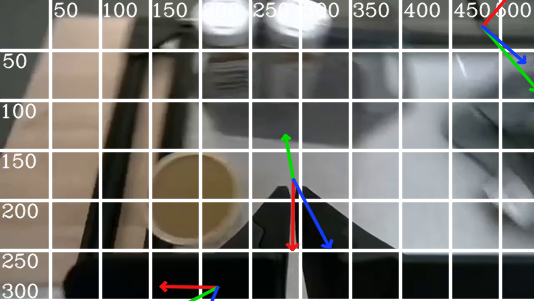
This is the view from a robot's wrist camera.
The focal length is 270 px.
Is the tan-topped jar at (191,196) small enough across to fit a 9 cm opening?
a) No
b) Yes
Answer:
b)
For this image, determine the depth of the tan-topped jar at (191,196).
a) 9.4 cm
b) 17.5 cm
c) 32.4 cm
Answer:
b)
